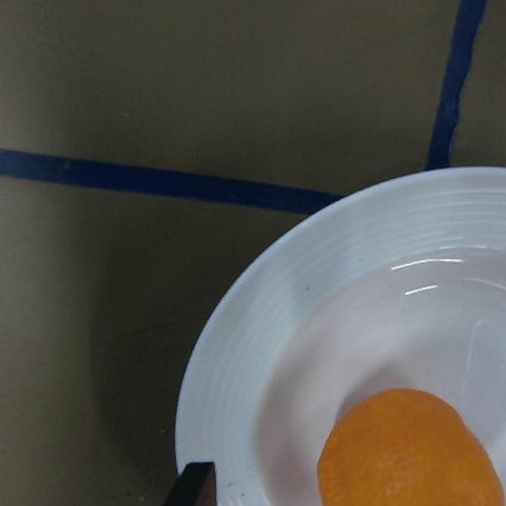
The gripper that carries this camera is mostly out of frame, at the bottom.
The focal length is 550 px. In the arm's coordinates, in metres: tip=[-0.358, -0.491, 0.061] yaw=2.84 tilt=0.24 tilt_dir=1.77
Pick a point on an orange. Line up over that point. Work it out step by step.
Orange: at (410, 486)
Going straight down, the gripper lands at: (346, 372)
Error right in the picture: about 0.015 m
Error up in the picture: about -0.019 m
Picture right, in the arm's axes = (cos(yaw), sin(yaw)) = (cos(2.84), sin(2.84)) = (-0.955, 0.297)
Picture up, in the arm's axes = (-sin(yaw), cos(yaw)) = (-0.297, -0.955)
Move = error right * picture right + error up * picture up = 0.015 * (-0.955, 0.297) + (-0.019) * (-0.297, -0.955) = (-0.009, 0.023) m
Target = tip + move = (-0.358, -0.491) + (-0.009, 0.023) = (-0.367, -0.468) m
Length of the move = sqrt((-0.009)^2 + 0.023^2) = 0.025 m
Already lined up (within 0.02 m)? 0.025 >= 0.02, so no
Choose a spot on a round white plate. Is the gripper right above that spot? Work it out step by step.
Round white plate: at (503, 291)
Going straight down, the gripper lands at: (346, 372)
Error right in the picture: about 0.061 m
Error up in the picture: about 0.035 m
Picture right, in the arm's axes = (cos(yaw), sin(yaw)) = (cos(2.84), sin(2.84)) = (-0.955, 0.297)
Picture up, in the arm's axes = (-sin(yaw), cos(yaw)) = (-0.297, -0.955)
Move = error right * picture right + error up * picture up = 0.061 * (-0.955, 0.297) + 0.035 * (-0.297, -0.955) = (-0.069, -0.015) m
Target = tip + move = (-0.358, -0.491) + (-0.069, -0.015) = (-0.427, -0.506) m
Length of the move = sqrt((-0.069)^2 + (-0.015)^2) = 0.071 m
Lined up (within 0.02 m)? 0.071 >= 0.02, so no
